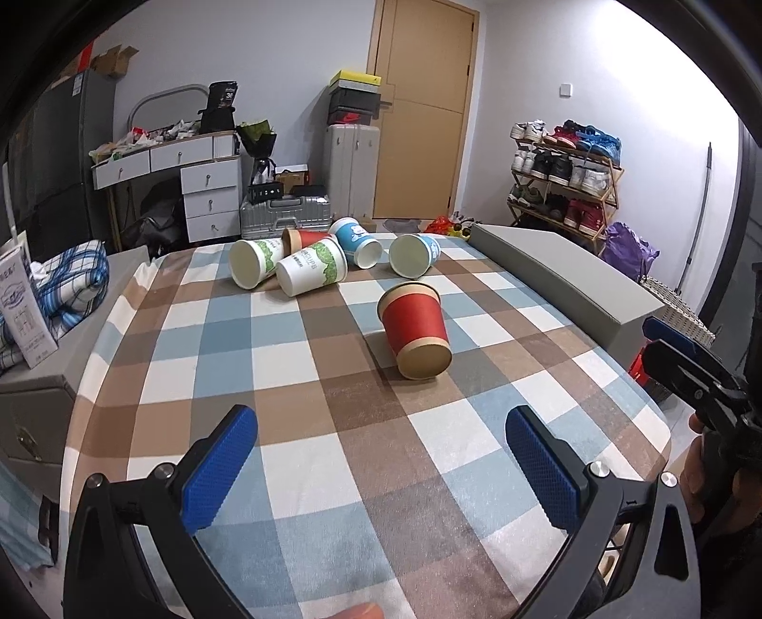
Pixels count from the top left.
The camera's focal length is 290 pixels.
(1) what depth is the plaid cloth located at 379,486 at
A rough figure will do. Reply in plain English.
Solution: From the viewpoint of this photo, the plaid cloth located at 379,486 is 19 centimetres away.
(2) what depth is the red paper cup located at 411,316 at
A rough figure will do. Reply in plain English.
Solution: From the viewpoint of this photo, the red paper cup located at 411,316 is 28 centimetres away.
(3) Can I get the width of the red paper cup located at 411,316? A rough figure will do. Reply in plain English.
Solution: The width of the red paper cup located at 411,316 is 6 centimetres.
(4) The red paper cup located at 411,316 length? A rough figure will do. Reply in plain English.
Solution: End to end, the red paper cup located at 411,316 spans about 10 centimetres.
